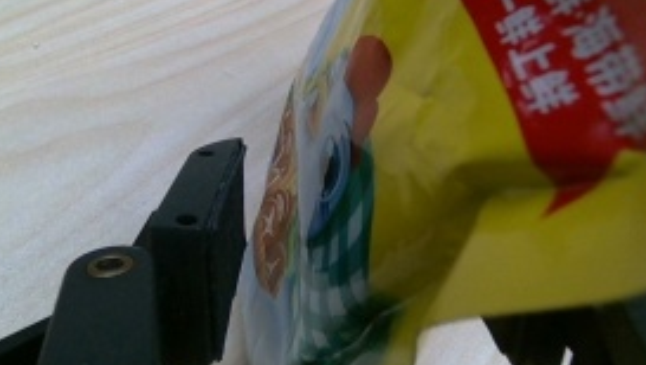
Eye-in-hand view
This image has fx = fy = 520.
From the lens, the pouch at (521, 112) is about 5.0 centimeters away.
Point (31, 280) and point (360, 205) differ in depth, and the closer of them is point (360, 205).
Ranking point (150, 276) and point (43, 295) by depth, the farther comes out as point (43, 295).
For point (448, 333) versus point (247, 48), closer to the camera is point (448, 333).
